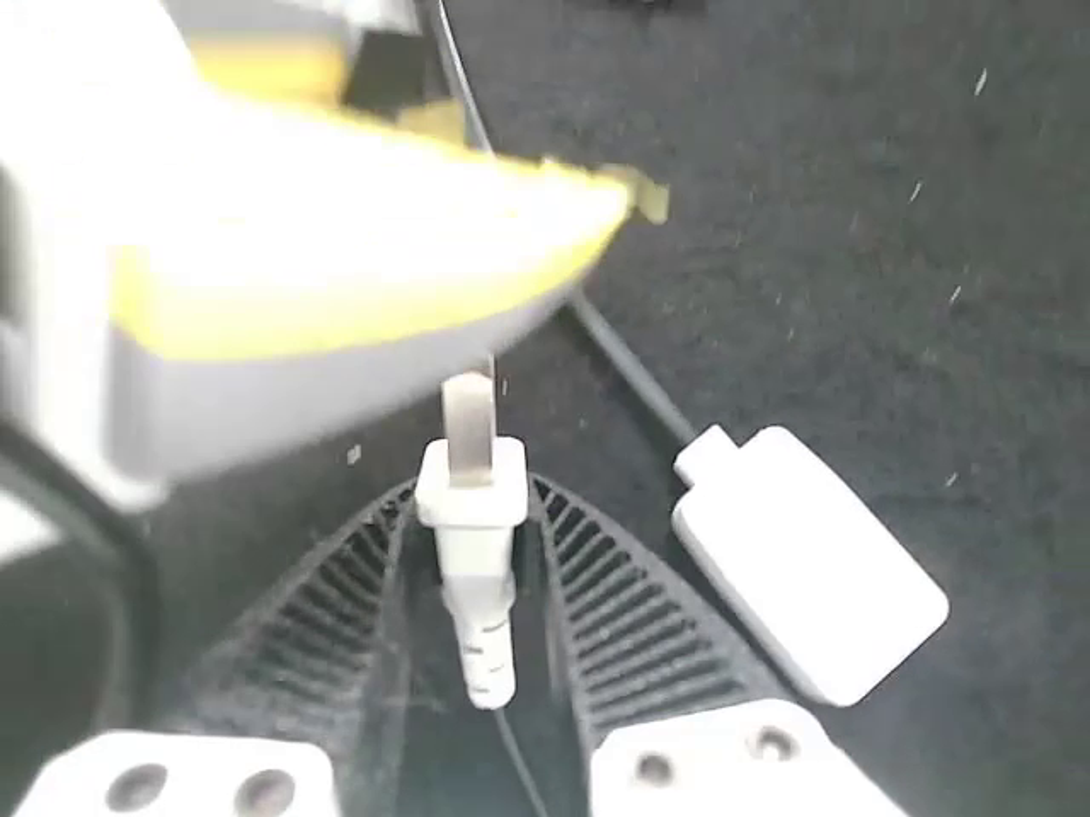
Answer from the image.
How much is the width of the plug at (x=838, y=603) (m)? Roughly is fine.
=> 0.03 meters
